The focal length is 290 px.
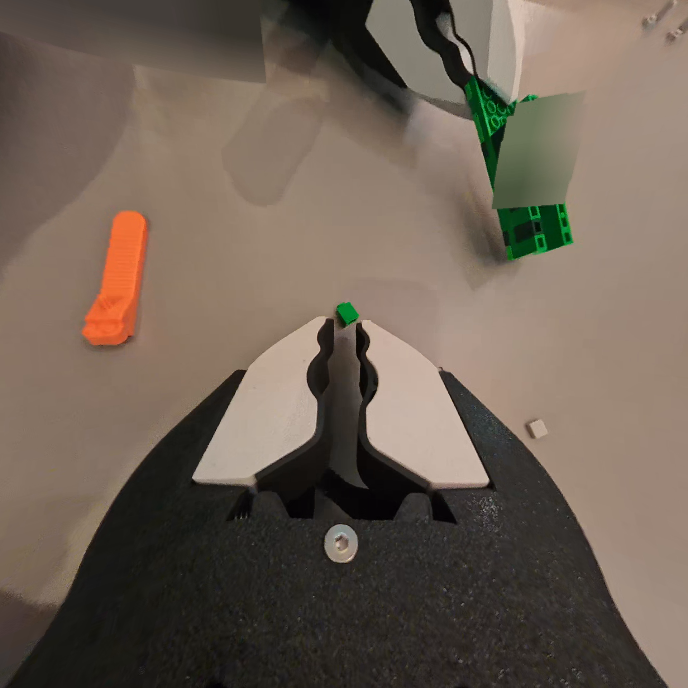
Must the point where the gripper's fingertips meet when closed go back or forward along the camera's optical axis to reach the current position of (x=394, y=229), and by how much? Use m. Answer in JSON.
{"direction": "forward", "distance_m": 0.034}

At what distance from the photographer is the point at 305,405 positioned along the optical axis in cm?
8.1

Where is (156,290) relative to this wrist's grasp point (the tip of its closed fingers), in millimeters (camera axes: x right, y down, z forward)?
(-99, -18, 9)

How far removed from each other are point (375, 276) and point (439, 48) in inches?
4.91

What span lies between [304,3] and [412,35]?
0.124 m

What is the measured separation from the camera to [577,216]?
0.640 ft

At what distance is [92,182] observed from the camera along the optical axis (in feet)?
0.532

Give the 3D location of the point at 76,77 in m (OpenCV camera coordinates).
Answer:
(-0.164, -0.163, 0.177)

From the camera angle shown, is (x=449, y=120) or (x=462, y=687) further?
(x=449, y=120)

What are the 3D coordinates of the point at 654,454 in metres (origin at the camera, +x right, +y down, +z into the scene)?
(0.171, 0.061, 0.159)

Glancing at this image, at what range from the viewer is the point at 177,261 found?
15.7 cm

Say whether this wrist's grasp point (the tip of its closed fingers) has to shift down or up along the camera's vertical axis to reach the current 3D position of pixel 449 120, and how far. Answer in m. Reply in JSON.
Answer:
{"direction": "up", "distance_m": 0.148}

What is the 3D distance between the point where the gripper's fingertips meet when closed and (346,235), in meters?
0.063

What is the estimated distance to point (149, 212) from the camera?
0.162 metres

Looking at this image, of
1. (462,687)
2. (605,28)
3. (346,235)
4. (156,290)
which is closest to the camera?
(462,687)

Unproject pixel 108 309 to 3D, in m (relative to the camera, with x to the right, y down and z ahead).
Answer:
(-0.112, -0.016, 0.138)

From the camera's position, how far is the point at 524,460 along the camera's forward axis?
6.7 cm

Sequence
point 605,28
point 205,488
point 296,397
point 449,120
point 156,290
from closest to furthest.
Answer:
point 205,488
point 296,397
point 156,290
point 449,120
point 605,28

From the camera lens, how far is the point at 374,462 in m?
0.069

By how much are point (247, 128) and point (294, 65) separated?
2.53 inches

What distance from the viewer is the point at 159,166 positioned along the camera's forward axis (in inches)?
6.68

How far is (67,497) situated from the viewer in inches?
4.93

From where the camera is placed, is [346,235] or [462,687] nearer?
[462,687]

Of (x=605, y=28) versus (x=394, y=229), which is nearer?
(x=394, y=229)

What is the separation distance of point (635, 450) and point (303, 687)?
0.206 meters

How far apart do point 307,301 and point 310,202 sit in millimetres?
64

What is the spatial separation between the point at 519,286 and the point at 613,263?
0.072m
